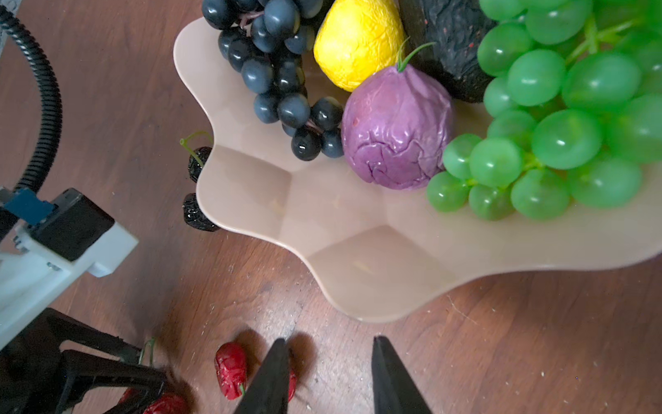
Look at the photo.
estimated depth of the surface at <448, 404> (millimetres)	161
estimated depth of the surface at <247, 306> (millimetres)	215
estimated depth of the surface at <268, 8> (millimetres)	135
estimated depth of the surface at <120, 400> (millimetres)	216
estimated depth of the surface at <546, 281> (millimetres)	149
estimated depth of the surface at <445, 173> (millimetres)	132
